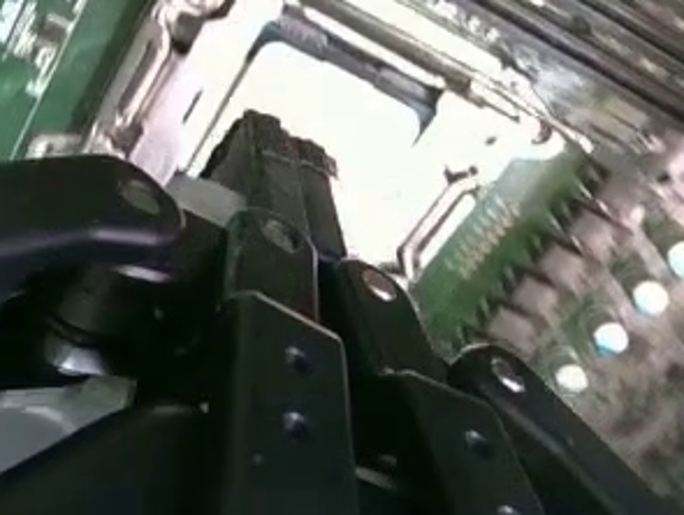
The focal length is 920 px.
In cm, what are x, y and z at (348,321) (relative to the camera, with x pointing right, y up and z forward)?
(0.1, -0.8, 11.7)

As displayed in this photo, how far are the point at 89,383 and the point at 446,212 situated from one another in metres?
0.122

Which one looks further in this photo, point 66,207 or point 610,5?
point 610,5

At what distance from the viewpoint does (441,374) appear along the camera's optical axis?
0.115 m

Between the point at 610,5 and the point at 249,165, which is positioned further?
the point at 610,5

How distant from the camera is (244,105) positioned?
19.0 cm

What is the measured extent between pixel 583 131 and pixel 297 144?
0.268 ft

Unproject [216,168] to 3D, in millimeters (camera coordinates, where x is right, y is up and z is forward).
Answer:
(-22, 15, 157)

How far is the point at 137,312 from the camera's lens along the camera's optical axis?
0.107 metres

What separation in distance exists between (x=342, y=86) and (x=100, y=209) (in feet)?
0.323

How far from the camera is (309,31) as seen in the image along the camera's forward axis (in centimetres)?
18.6

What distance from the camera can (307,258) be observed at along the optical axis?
122 mm

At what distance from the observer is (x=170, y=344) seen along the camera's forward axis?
110 mm

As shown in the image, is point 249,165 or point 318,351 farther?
point 249,165

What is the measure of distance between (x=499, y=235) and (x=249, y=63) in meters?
0.075

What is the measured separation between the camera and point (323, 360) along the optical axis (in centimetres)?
9.5

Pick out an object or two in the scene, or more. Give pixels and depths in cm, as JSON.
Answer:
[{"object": "metal cover", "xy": [191, 54], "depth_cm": 18.4}]

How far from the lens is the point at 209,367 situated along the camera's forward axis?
0.303 ft
